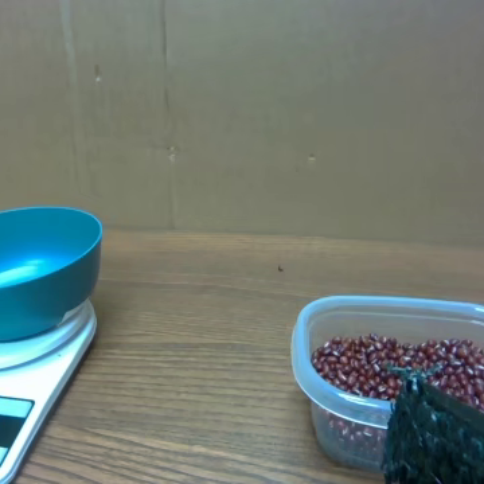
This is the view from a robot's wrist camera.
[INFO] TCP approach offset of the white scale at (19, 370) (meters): 0.20
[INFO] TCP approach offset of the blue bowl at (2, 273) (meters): 0.32
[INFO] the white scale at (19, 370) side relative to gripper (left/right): left
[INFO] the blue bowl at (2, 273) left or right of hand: left
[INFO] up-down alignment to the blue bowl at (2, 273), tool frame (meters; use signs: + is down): 0.15
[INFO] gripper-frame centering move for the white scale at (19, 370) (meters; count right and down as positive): [-0.13, 0.17]
